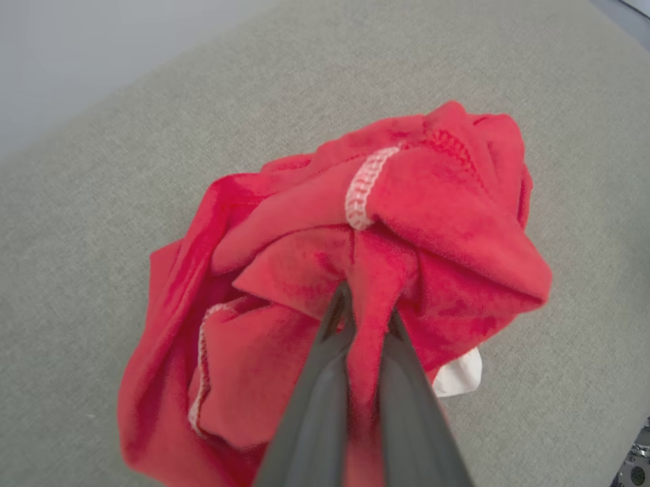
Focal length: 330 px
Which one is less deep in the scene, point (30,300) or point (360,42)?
point (30,300)
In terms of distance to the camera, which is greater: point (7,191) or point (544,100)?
point (544,100)
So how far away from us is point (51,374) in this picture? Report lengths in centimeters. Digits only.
20.1
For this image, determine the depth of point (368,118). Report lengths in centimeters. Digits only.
26.6
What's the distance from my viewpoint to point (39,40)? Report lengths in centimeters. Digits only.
34.0
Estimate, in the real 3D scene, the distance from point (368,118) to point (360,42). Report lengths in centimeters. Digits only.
9.2
